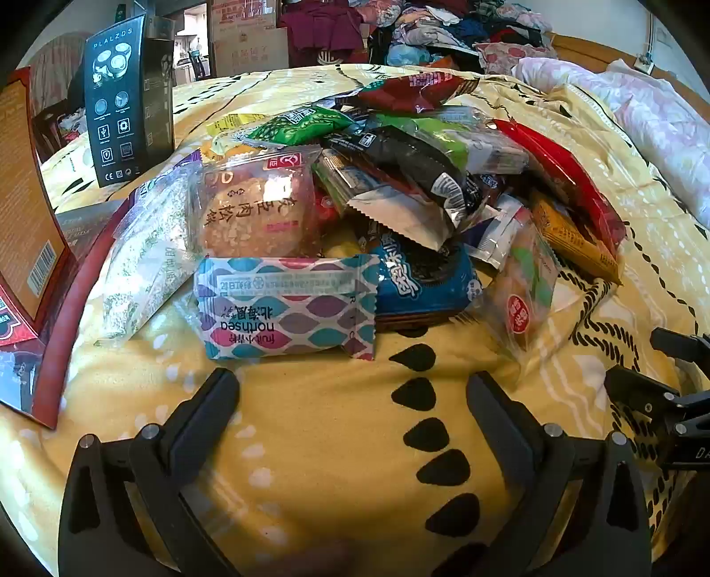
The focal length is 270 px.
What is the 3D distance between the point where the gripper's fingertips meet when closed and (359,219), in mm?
76

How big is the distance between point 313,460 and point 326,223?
0.11 meters

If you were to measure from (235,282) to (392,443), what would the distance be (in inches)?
3.14

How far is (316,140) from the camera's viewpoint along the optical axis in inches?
5.79

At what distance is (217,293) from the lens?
0.313ft

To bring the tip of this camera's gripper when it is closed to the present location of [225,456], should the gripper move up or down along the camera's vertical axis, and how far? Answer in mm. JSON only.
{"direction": "down", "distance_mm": 19}

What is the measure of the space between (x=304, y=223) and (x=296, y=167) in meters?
0.03

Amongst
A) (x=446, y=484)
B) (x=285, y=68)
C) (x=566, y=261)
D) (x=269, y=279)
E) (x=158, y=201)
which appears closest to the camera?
(x=446, y=484)

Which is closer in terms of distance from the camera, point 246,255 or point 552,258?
point 246,255

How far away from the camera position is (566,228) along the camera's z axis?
14.4 cm

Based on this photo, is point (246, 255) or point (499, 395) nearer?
point (499, 395)

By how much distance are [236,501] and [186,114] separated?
0.56m

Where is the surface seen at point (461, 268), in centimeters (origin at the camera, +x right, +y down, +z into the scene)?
(4.8, -1.2, 11.4)

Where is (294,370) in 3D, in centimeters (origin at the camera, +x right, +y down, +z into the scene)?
(-2.2, 2.8, 9.7)

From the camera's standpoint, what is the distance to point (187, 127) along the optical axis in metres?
0.30

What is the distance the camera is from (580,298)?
0.12 metres

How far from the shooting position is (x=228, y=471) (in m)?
0.07

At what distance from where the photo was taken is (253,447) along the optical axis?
0.08m

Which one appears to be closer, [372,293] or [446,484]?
[446,484]

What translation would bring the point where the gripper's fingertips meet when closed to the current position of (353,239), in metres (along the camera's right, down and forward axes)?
(0.000, -0.065, 0.015)

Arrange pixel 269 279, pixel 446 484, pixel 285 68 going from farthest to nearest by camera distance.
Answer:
pixel 285 68, pixel 269 279, pixel 446 484

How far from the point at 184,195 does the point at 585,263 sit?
252 millimetres

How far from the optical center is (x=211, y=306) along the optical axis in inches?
3.77

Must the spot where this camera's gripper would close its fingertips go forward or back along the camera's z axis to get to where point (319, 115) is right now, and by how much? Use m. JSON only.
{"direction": "forward", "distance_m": 0.022}

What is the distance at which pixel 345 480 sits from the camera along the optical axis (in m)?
0.07

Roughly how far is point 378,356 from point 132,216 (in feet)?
0.58

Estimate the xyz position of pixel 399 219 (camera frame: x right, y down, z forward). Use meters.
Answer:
(0.020, -0.034, 0.116)
